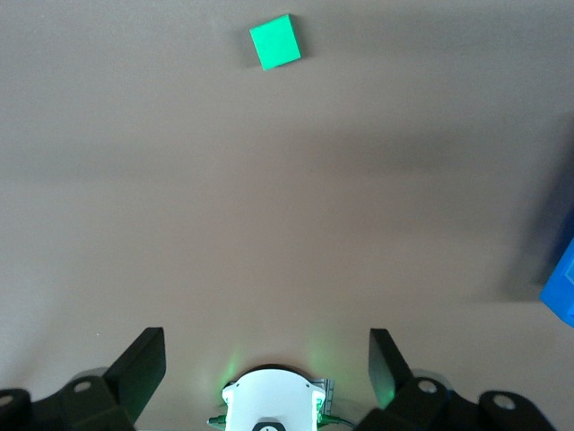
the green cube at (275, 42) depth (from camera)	29 centimeters
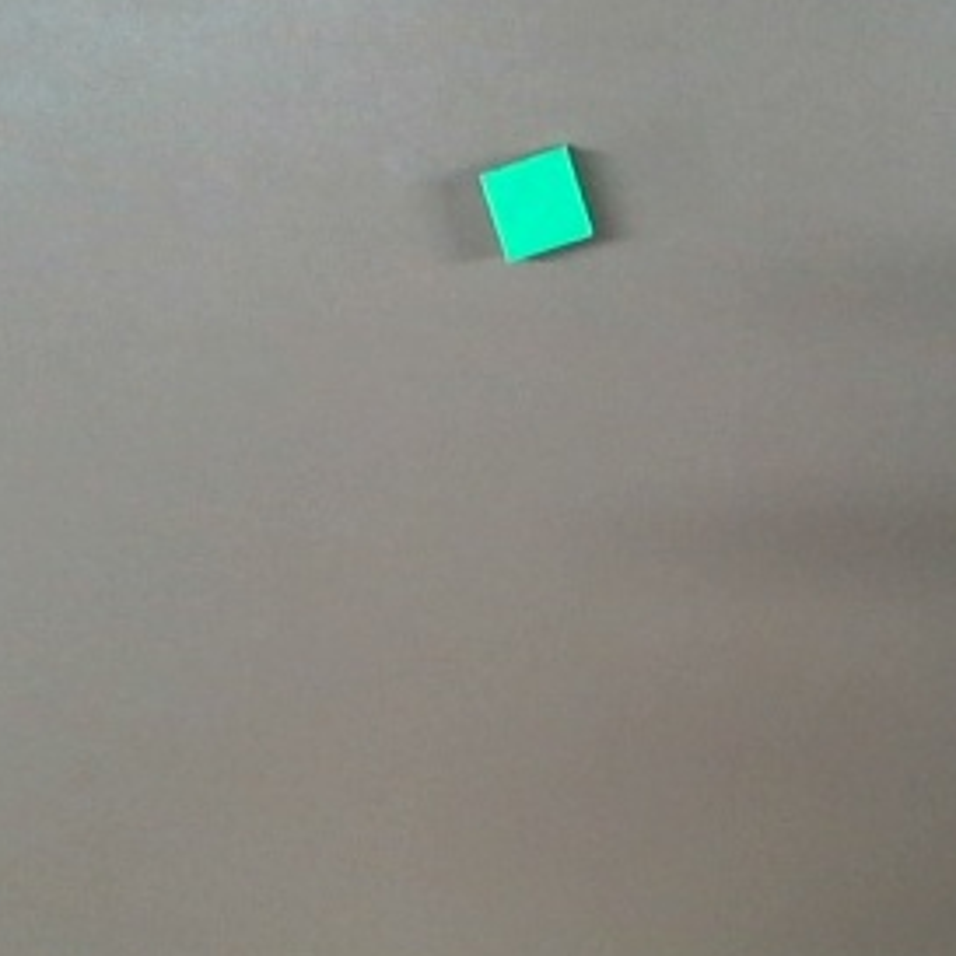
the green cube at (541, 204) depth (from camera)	51 centimeters
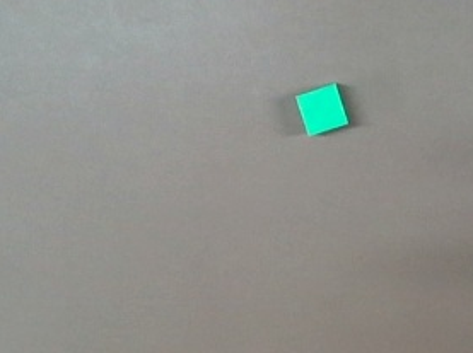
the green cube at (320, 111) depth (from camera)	55 centimeters
